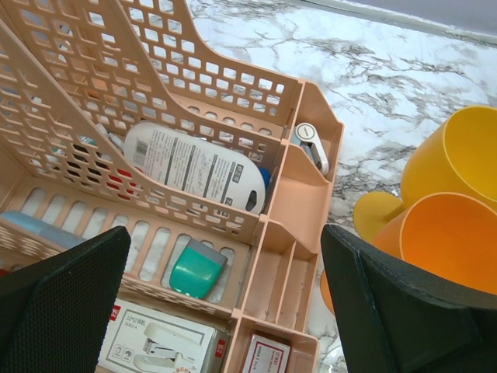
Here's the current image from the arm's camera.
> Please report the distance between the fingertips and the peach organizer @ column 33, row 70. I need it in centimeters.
14.4 cm.
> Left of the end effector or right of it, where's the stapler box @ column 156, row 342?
Left.
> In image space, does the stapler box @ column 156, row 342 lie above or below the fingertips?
Below.
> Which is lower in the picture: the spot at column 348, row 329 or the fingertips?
The spot at column 348, row 329.
